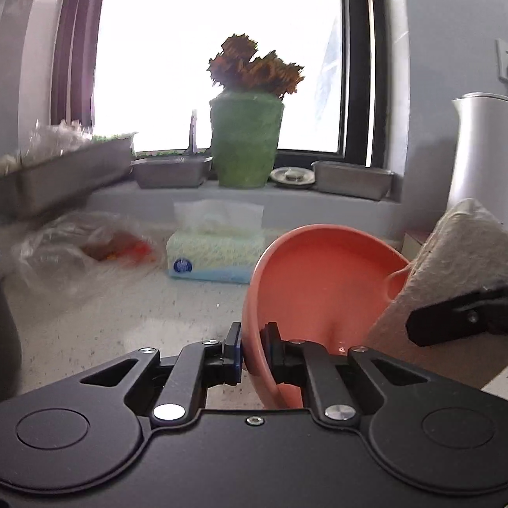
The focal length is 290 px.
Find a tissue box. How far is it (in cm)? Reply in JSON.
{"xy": [201, 256], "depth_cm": 38.3}
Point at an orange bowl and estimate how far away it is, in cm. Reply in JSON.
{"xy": [321, 279], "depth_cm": 18.7}
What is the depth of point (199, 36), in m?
0.55
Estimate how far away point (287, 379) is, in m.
0.10
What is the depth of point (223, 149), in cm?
44.9
